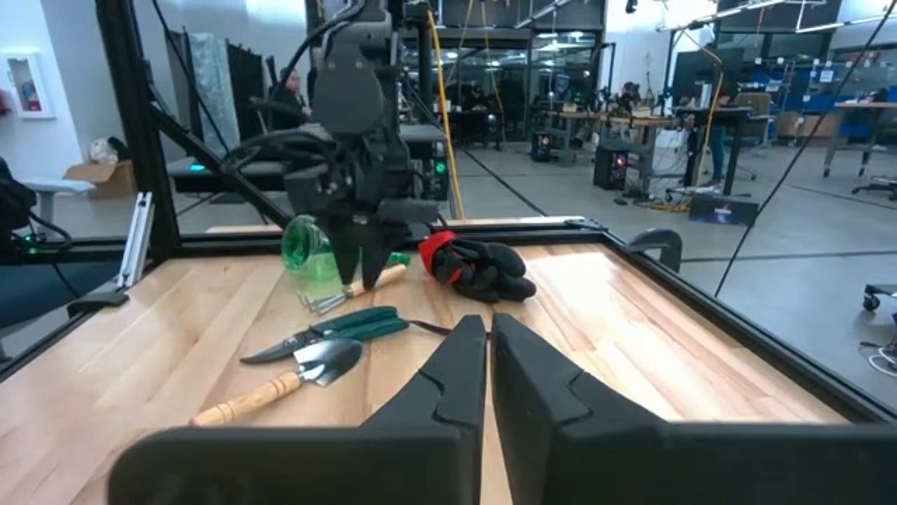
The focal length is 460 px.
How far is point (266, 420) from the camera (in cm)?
36.7
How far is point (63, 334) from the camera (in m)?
0.499
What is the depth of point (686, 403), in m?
0.384
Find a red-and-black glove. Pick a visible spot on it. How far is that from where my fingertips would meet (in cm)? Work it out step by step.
Where the fingertips would meet: pixel (488, 332), depth: about 10.9 cm
Red-and-black glove: pixel (477, 267), depth: about 58.2 cm
Forward = object depth - fingertip depth = 58.2 - 10.9 = 47.3 cm
Right of the fingertips: about 3.1 cm
Down from the fingertips: about -0.3 cm
Straight-line distance = sqrt(forward^2 + right^2 + down^2) = sqrt(47.3^2 + 3.1^2 + (-0.3)^2) = 47.4 cm
